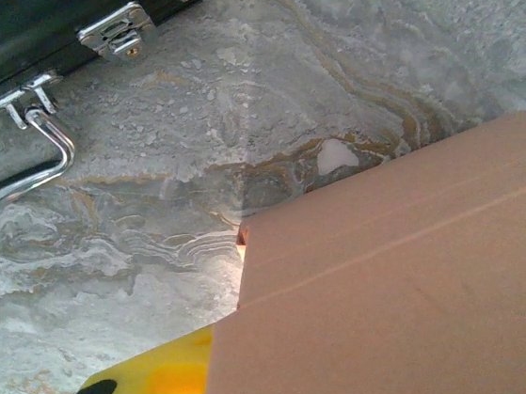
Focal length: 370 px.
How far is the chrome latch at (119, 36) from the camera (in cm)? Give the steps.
Physical size ≈ 2.6 cm
Edges: (95, 50), (150, 20)
Size in the image = sqrt((150 - 95)^2 + (50 - 20)^2) = 63 px
Depth = focal length * physical size / size in the image = 370 * 2.6 / 63 = 15.3 cm
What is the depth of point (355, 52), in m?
0.185
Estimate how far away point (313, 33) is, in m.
0.183
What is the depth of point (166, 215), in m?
0.200
